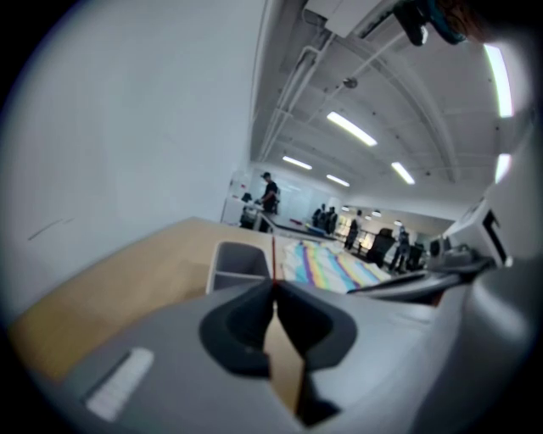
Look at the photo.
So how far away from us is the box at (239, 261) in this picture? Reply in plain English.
Roughly 237 millimetres from the viewpoint.

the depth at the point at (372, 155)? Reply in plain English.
About 3197 millimetres from the camera.

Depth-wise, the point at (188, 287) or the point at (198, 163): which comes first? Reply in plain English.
The point at (188, 287) is closer to the camera.

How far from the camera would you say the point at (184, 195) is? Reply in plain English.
It's 545 millimetres away.

